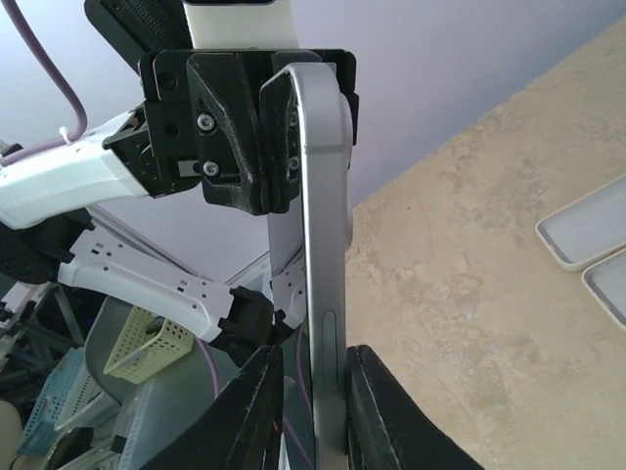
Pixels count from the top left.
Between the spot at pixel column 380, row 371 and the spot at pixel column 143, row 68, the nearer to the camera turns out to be the spot at pixel column 380, row 371.
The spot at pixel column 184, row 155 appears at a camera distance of 19.0 cm.
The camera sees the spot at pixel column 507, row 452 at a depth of 32.5 cm.
